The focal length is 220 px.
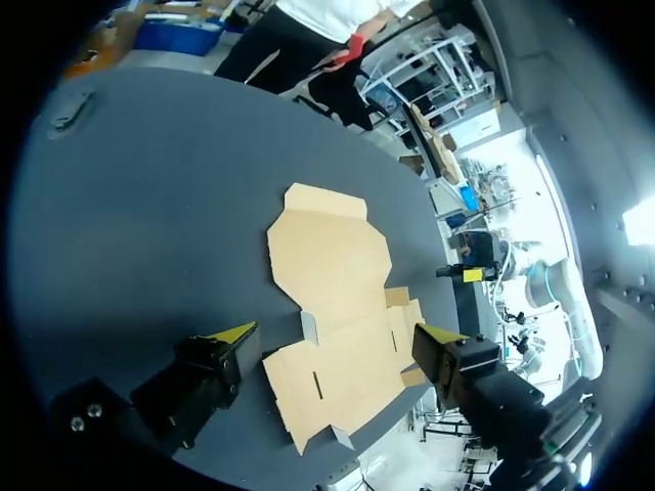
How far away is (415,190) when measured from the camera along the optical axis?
0.694 meters

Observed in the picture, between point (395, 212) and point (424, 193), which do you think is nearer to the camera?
point (395, 212)

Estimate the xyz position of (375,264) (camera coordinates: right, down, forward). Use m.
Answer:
(0.073, 0.022, 0.406)

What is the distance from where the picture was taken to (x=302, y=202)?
321mm

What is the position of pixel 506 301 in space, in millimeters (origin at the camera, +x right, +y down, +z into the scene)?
(3486, 996, 3358)

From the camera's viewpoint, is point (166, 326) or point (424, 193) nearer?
point (166, 326)

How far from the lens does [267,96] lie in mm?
330

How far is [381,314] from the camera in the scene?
379mm

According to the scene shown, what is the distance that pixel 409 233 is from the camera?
557 mm

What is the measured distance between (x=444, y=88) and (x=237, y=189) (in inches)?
149.60

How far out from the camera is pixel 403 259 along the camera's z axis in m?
0.494

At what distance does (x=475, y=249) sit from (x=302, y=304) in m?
0.415

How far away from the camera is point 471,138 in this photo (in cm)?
321.0

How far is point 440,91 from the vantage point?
95.40 inches

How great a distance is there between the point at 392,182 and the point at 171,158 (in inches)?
21.19

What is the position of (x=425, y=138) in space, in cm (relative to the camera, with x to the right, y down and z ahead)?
(63.3, -81.8, 129.5)

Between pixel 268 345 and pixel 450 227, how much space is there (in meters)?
4.296

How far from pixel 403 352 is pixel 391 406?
0.389 ft

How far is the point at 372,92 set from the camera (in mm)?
2250

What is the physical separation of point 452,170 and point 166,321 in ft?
5.623

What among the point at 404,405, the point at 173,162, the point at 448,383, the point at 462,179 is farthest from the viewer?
the point at 462,179

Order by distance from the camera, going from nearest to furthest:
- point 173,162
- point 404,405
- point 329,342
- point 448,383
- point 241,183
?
point 448,383
point 173,162
point 241,183
point 329,342
point 404,405

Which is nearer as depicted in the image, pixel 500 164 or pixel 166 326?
pixel 166 326
